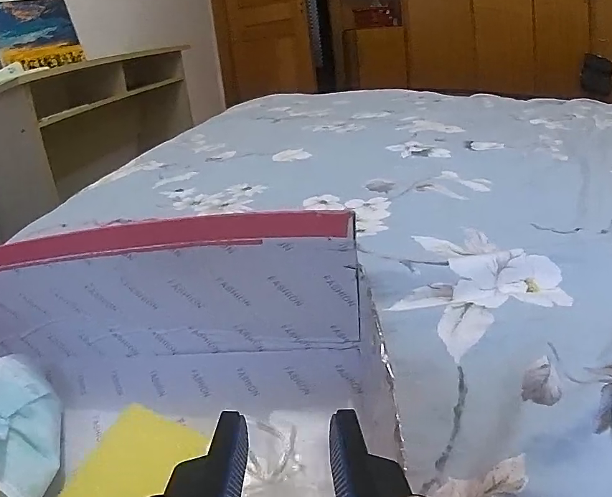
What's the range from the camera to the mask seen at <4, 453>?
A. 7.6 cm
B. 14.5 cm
B
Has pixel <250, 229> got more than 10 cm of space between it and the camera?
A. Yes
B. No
A
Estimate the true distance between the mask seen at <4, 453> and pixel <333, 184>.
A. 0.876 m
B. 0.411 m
B
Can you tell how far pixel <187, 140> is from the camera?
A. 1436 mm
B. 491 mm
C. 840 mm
C
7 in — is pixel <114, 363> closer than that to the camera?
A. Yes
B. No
B
